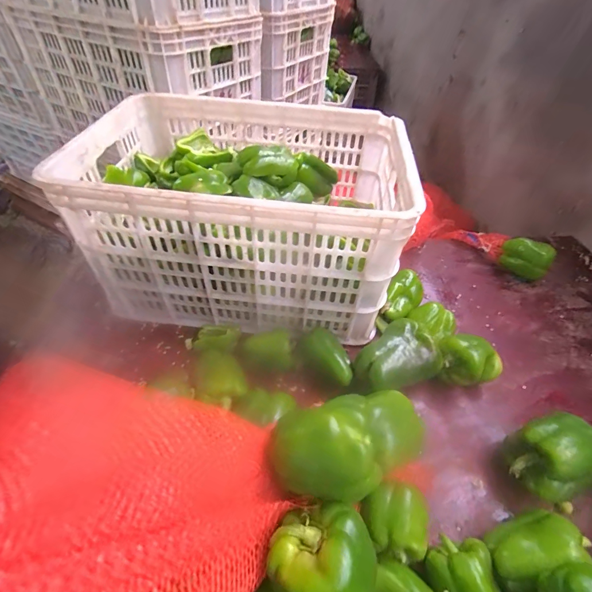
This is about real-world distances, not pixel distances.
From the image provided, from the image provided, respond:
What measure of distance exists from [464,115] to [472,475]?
1.651 metres

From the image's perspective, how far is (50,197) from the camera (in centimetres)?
45.3

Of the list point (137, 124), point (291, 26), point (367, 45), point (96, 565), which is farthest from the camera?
point (367, 45)

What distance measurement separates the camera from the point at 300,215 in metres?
0.428

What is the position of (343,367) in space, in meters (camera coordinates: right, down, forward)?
(0.076, 0.113, 0.534)

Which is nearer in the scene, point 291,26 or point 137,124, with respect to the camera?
point 137,124

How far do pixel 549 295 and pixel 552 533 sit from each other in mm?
508

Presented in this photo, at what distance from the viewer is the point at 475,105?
1512mm

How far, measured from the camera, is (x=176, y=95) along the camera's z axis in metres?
0.658

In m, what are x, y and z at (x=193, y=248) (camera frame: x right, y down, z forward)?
(-0.152, -0.070, 0.499)

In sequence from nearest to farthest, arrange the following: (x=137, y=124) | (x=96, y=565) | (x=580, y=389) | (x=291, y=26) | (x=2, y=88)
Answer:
(x=96, y=565), (x=580, y=389), (x=137, y=124), (x=291, y=26), (x=2, y=88)

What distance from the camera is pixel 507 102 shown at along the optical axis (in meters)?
1.388

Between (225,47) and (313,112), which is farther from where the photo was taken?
(225,47)

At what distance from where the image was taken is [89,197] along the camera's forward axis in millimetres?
441

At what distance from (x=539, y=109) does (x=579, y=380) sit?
4.022ft

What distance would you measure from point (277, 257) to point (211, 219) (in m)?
0.109

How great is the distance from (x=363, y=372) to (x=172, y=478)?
1.187 ft

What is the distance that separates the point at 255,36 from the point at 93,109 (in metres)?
0.424

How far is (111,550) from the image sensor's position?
20.8 centimetres

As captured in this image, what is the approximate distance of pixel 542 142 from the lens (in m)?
1.392

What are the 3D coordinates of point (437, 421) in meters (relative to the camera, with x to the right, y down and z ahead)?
(0.226, 0.200, 0.537)

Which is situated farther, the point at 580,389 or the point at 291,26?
the point at 291,26

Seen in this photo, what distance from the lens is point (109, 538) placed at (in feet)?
0.687
